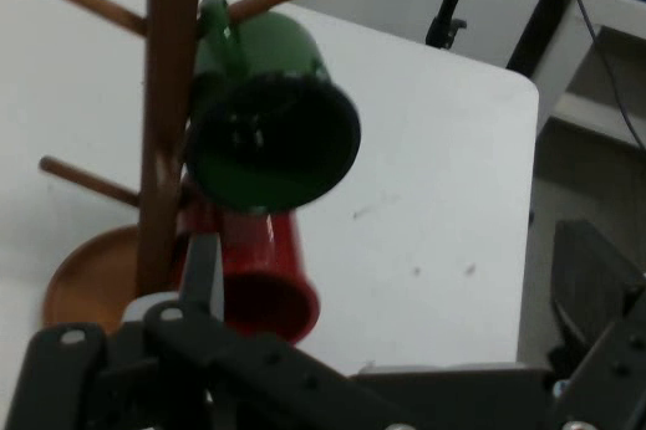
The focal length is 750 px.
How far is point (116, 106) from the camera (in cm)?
69.4
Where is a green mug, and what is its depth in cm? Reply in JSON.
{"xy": [274, 134], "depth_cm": 44.0}
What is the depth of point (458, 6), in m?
1.223
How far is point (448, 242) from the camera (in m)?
0.644
